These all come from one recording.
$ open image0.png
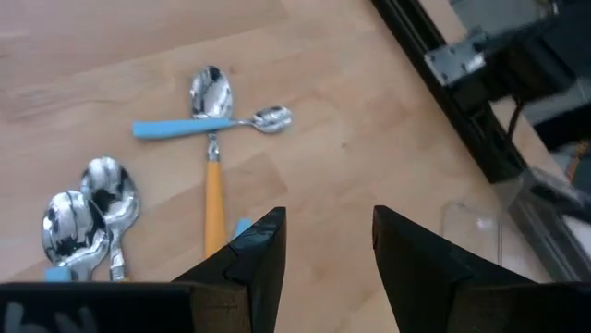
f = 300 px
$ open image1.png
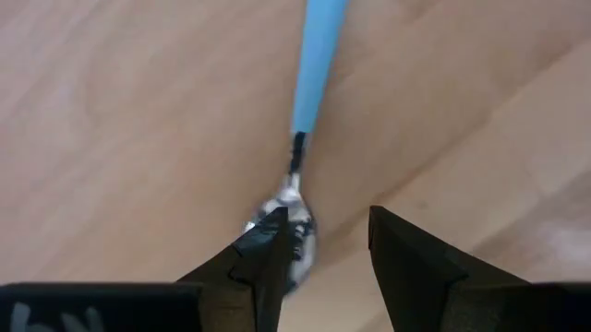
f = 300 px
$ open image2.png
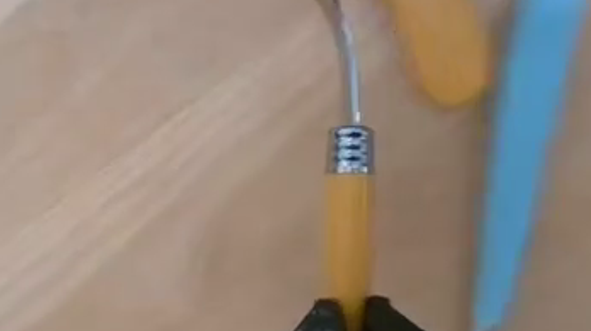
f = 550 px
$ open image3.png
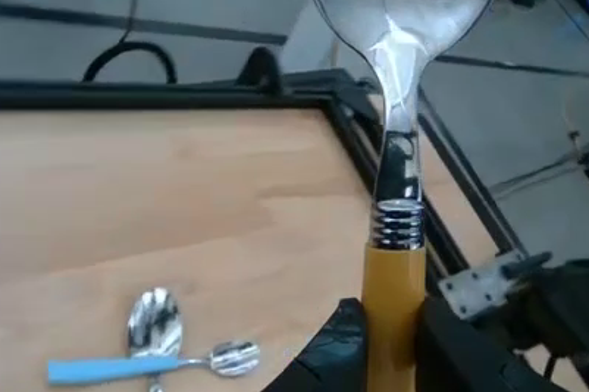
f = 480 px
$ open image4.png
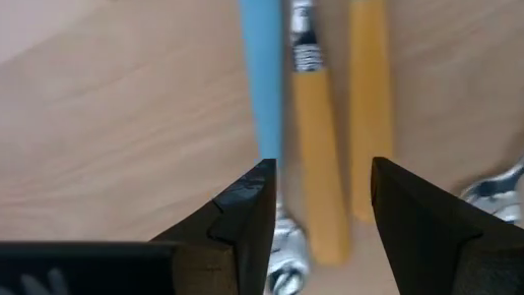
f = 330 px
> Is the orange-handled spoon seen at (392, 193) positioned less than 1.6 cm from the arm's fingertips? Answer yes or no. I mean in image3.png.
no
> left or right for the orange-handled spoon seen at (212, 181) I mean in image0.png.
left
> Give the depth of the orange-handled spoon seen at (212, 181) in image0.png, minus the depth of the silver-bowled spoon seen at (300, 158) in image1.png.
15.9 cm
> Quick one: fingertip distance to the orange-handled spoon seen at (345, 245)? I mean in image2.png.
2.0 cm
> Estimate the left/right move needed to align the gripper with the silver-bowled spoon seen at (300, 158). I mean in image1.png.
left 0.9 cm
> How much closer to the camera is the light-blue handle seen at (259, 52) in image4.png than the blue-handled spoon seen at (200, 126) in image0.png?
16.3 cm
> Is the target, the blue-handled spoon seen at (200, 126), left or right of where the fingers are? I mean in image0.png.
left
